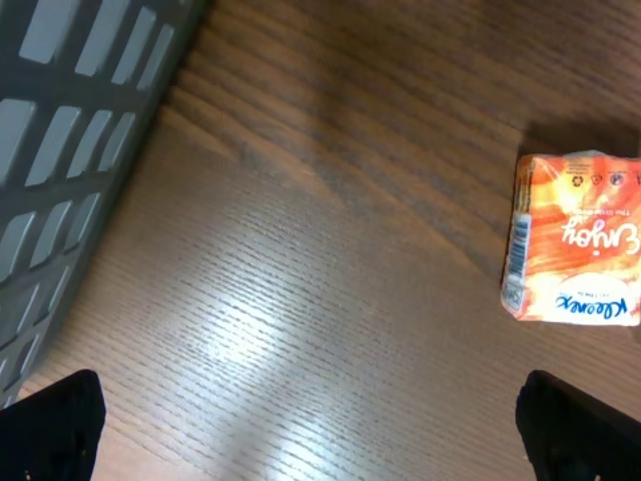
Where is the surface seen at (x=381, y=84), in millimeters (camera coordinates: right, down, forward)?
(29, -75, 209)

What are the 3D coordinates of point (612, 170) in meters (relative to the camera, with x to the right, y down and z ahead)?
(0.123, -0.029, 0.184)

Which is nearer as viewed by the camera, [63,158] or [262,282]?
[63,158]

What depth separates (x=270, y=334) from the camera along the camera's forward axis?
0.235 m

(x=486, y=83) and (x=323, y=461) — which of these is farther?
(x=323, y=461)

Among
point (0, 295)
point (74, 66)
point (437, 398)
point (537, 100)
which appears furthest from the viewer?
point (437, 398)

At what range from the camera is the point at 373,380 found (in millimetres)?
236

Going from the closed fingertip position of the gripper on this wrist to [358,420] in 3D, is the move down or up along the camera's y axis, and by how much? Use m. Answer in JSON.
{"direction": "down", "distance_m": 0.066}

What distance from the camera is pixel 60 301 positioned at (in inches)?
7.80

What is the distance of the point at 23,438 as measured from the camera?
69 millimetres

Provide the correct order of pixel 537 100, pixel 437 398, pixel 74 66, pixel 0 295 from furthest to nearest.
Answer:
pixel 437 398 → pixel 537 100 → pixel 0 295 → pixel 74 66

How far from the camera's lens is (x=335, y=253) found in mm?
225

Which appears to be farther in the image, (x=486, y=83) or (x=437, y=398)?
(x=437, y=398)

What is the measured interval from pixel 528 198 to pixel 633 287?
5.7cm

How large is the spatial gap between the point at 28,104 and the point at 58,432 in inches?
3.03

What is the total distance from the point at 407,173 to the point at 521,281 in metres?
0.073

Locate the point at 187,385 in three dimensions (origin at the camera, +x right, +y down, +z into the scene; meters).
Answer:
(-0.076, 0.082, 0.243)

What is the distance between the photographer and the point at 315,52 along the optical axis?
20.9cm

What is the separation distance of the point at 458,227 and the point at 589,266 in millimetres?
59

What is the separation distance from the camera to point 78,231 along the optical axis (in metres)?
0.177

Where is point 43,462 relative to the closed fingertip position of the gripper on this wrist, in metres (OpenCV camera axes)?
(-0.047, 0.007, -0.018)

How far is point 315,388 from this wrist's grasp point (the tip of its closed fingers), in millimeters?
151

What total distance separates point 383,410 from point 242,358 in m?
0.083

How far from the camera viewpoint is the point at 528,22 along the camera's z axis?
0.660 ft

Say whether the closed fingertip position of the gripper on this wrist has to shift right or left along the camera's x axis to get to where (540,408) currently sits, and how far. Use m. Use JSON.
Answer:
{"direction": "right", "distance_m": 0.048}

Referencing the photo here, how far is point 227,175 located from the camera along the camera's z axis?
0.221 metres
